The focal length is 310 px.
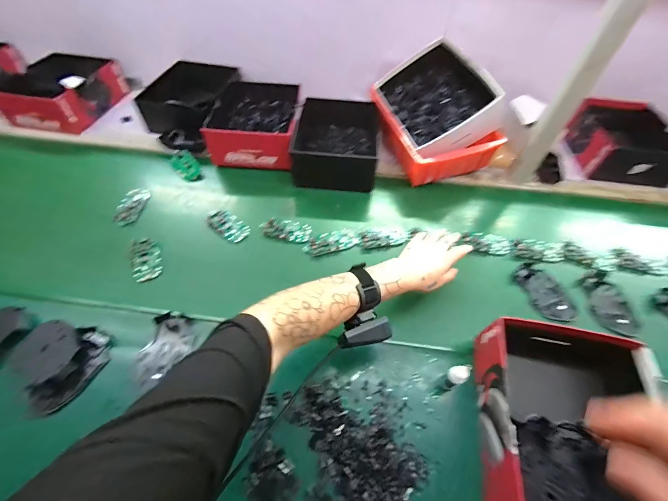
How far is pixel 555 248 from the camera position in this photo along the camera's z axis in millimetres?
607

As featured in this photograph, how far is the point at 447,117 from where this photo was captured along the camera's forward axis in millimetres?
647

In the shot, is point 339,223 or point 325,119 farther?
point 325,119

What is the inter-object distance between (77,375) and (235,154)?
1.626ft

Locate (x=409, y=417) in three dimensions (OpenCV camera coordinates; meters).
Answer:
(0.105, 0.231, 0.424)

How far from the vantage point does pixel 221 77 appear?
33.53 inches

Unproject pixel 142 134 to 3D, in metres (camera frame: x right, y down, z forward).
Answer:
(-0.492, -0.297, 0.785)

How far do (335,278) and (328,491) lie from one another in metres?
0.257

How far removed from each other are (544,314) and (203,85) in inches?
37.80

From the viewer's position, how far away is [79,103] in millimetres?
772

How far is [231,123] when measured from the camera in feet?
2.520

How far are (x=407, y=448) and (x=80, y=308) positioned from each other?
54.8 centimetres

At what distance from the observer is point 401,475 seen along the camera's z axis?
0.380 m

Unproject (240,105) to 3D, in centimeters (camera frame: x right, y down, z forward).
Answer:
(-23.9, -37.2, 78.5)

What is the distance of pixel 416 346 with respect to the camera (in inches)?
19.48

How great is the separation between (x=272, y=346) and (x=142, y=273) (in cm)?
36.2

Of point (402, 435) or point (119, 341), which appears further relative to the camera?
point (119, 341)

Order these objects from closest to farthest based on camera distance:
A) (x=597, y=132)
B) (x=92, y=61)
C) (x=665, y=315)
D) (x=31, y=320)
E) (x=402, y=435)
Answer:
(x=402, y=435), (x=31, y=320), (x=665, y=315), (x=597, y=132), (x=92, y=61)

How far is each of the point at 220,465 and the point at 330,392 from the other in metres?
0.217

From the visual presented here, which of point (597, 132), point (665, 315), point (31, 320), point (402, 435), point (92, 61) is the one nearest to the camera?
point (402, 435)

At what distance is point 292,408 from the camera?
1.383 feet

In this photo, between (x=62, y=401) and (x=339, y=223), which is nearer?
(x=62, y=401)

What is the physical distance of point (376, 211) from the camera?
2.380ft
